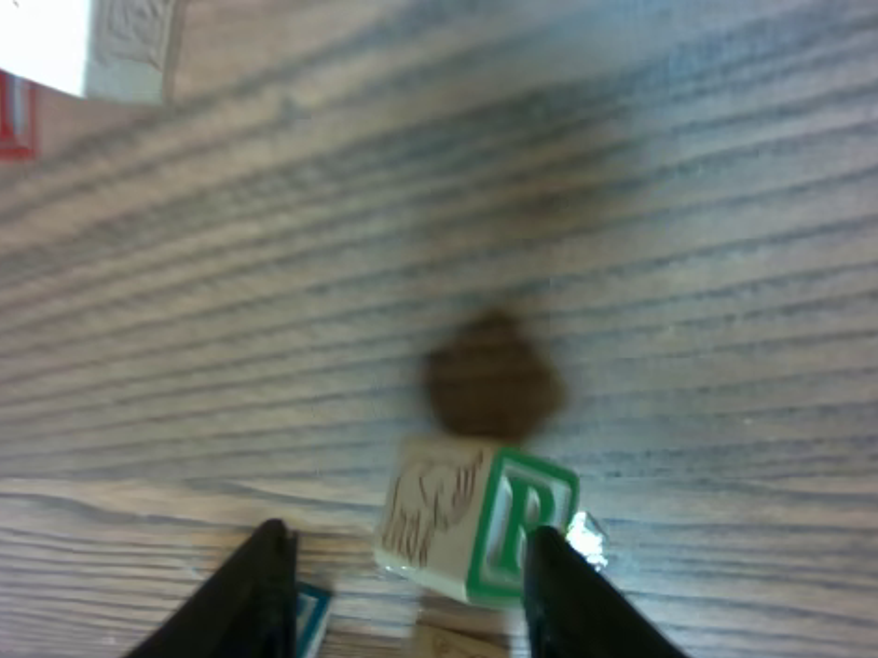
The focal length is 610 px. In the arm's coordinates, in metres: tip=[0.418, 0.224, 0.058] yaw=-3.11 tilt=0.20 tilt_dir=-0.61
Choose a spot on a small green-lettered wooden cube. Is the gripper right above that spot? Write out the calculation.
Small green-lettered wooden cube: pixel (478, 528)
Where the gripper would land: (455, 437)
Offset right in the picture ~ 0.008 m
Offset up in the picture ~ -0.012 m
Picture right, in the arm's axes = (cos(yaw), sin(yaw)) = (cos(-3.11), sin(-3.11)) = (-1.000, -0.032)
Picture up, in the arm's axes = (-sin(yaw), cos(yaw)) = (0.032, -1.000)
Move = offset right * picture right + offset up * picture up = 0.008 * (-1.000, -0.032) + (-0.012) * (0.032, -1.000) = (-0.008, 0.012) m
Target = tip + move = (0.418, 0.224) + (-0.008, 0.012) = (0.410, 0.236) m
Distance to move = sqrt((-0.008)**2 + 0.012**2) = 0.014 m
Lined up (within 0.02 m)? 0.014 < 0.02, so yes
